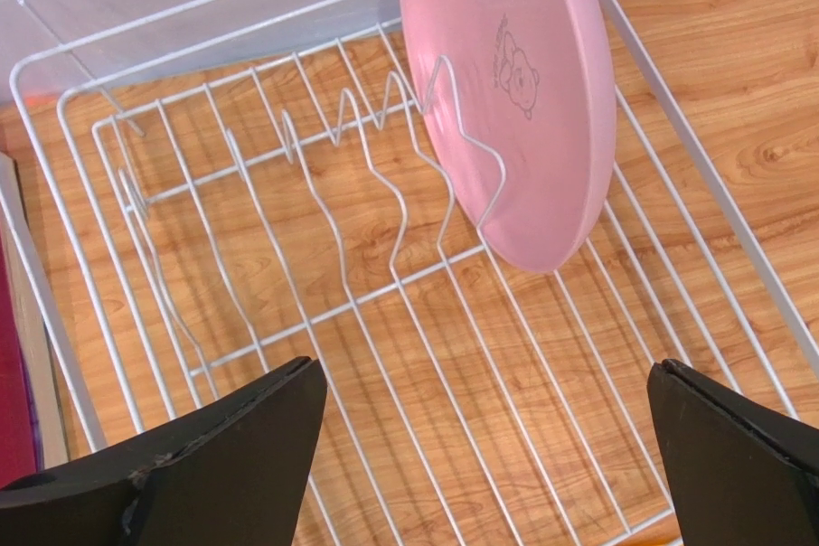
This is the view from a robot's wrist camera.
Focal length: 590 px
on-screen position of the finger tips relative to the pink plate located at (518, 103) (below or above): below
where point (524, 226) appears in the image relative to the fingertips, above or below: above
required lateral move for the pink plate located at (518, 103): right
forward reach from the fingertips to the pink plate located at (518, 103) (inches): 7.0
